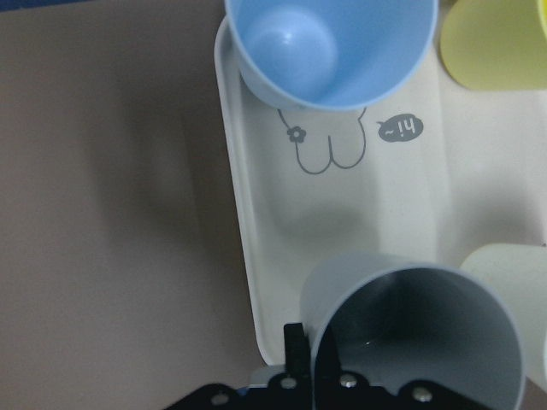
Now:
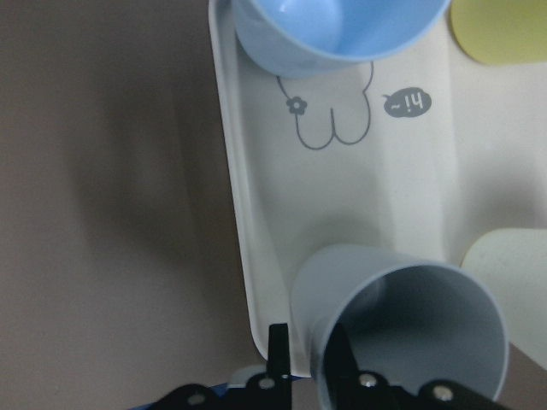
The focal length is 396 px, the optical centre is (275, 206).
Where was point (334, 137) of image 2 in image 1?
[332, 162]
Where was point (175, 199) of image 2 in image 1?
[187, 222]
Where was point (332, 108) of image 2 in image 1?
[329, 136]
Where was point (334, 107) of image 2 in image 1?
[331, 134]
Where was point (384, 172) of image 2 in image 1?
[379, 193]
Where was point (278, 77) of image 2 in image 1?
[278, 110]
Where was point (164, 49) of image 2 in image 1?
[175, 87]
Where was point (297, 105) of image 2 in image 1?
[296, 134]
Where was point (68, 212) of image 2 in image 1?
[92, 235]
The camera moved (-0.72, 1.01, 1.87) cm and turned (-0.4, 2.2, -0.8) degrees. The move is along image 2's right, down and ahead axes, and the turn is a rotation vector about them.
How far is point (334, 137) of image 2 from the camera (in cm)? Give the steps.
In image 1: (332, 162)
Lens distortion: small
With the camera's turn undone = (332, 162) rotated by (0.4, -2.2, 0.8) degrees = (317, 160)
Parallax in y = 160 - 137 = 23 px
Pixels from centre = 160 - 206 = -46 px
Depth = (focal length × move down - pixels from centre × move ahead) / parallax = (396 × 1.01 - (-46) × 1.87) / 23 = (399.96 - (-86.02)) / 23 = 485.98 / 23 = 21.1 cm
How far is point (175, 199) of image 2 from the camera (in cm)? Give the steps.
In image 1: (187, 222)
Lens distortion: small
With the camera's turn undone = (187, 222) rotated by (0.4, -2.2, 0.8) degrees = (171, 218)
Parallax in y = 218 - 199 = 19 px
Pixels from centre = 218 - 206 = 12 px
Depth = (focal length × move down - pixels from centre × move ahead) / parallax = (396 × 1.01 - 12 × 1.87) / 19 = (399.96 - 22.44) / 19 = 377.52 / 19 = 19.9 cm
